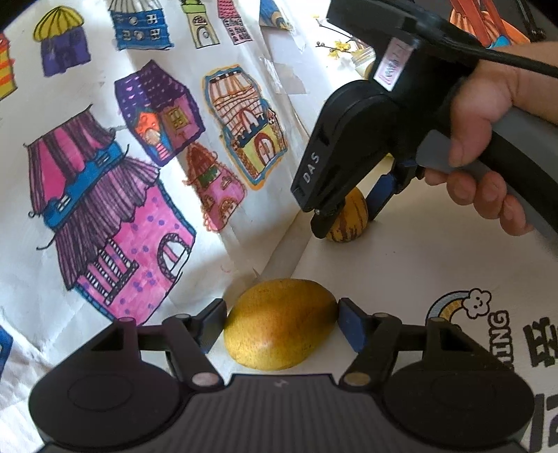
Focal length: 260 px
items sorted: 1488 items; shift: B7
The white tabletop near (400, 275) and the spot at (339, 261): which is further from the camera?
the spot at (339, 261)
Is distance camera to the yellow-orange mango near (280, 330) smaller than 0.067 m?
no
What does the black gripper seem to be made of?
Black plastic
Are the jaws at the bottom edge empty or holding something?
They are holding a round, orange-yellow object.
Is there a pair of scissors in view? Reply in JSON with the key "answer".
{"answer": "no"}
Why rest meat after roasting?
To keep it juicy
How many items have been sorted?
1488 items have been sorted.
